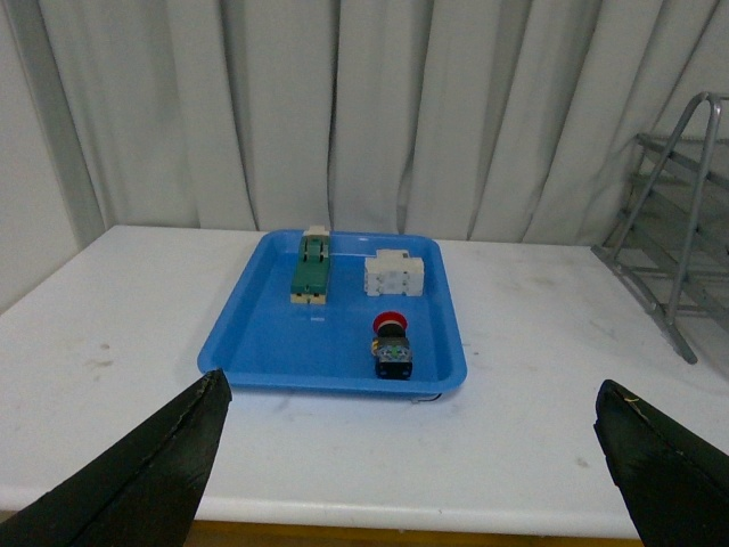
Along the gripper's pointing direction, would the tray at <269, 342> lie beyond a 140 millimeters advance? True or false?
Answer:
true
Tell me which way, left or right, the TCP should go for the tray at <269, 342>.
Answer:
The tray at <269, 342>? left.
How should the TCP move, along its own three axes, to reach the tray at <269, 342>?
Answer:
The gripper should go 115 millimeters to the left, 248 millimeters down and 332 millimeters forward.
